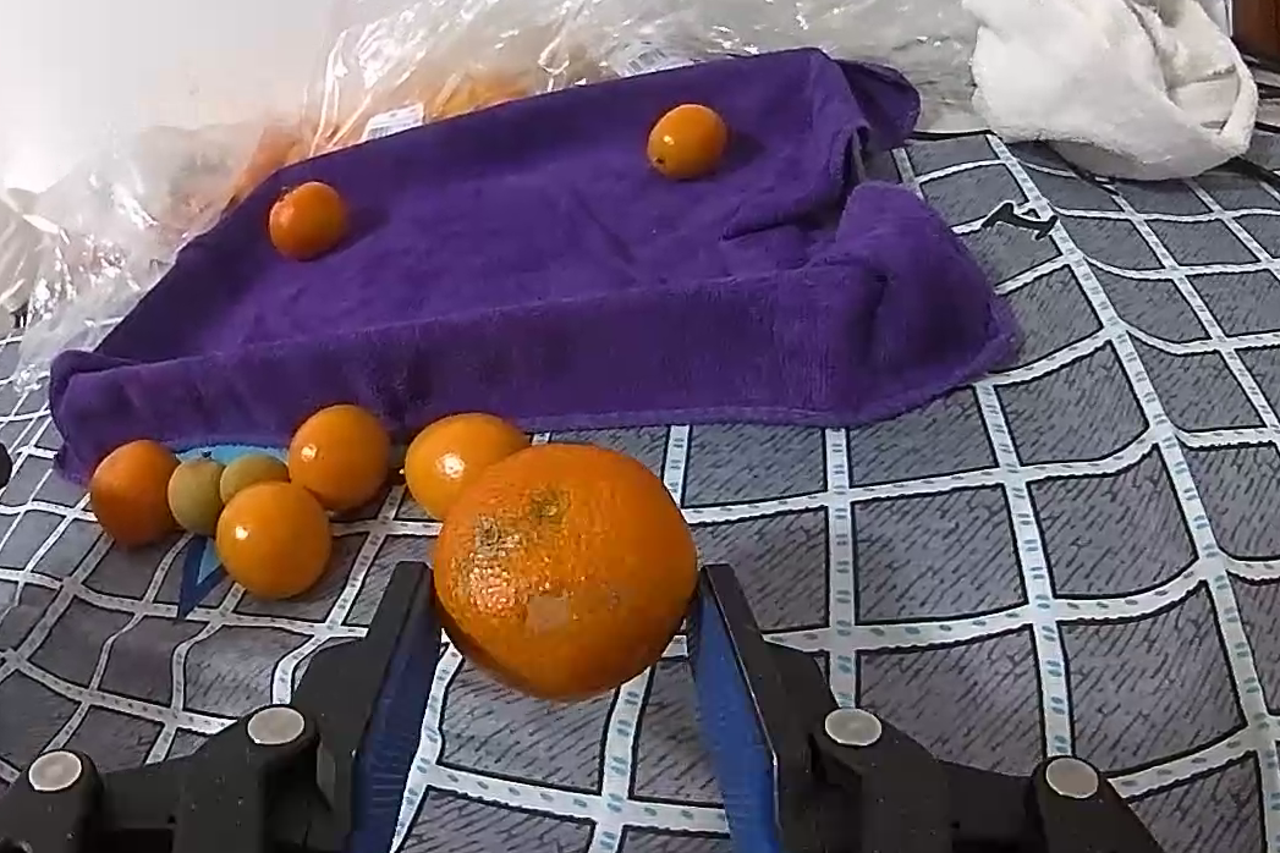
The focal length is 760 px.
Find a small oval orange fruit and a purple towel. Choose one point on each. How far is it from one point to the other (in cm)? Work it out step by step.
Small oval orange fruit: pixel (341, 450), depth ≈ 21.1 cm
Purple towel: pixel (518, 269), depth ≈ 29.5 cm
Offset across the image ≈ 8.0 cm
Depth offset = 29.5 − 21.1 = 8.4 cm
Distance = √(offset across the image² + depth offset²) = √(8.0² + 8.4²) = 11.6 cm
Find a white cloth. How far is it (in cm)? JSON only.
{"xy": [1096, 59], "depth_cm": 20.1}
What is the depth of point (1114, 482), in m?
0.14
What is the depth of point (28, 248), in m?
0.57
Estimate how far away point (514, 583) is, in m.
0.10
